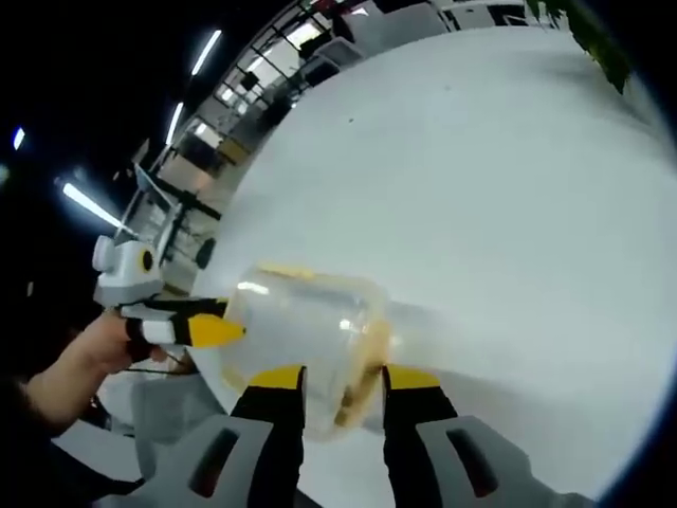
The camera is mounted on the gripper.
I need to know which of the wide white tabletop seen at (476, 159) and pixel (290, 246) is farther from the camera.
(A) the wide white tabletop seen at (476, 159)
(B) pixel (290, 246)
B
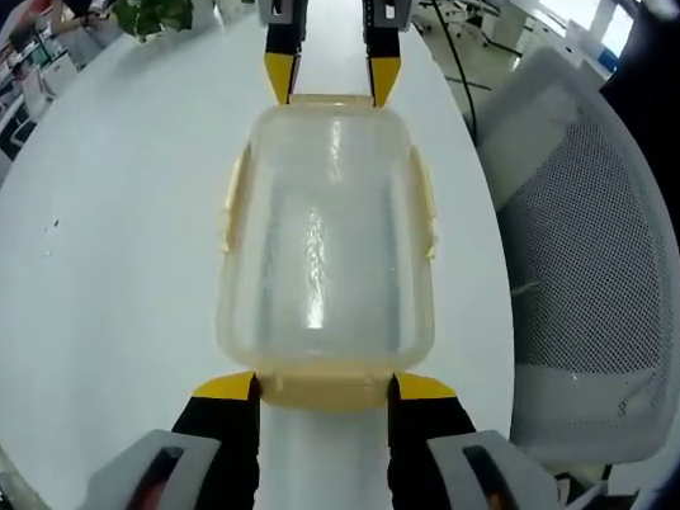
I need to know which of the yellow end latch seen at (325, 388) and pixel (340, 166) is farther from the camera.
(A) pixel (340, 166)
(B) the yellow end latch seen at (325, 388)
A
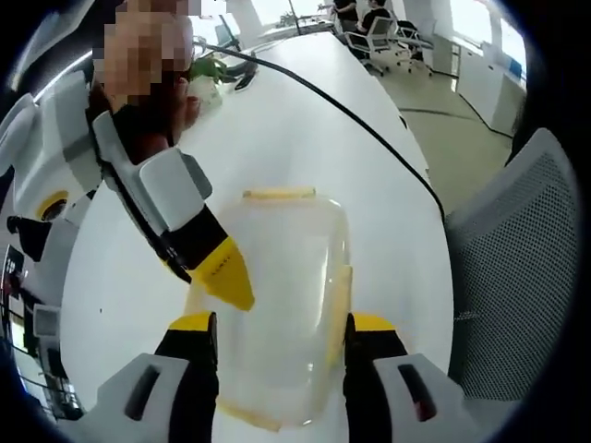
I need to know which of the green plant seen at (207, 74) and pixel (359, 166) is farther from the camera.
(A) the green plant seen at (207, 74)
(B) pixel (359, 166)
A
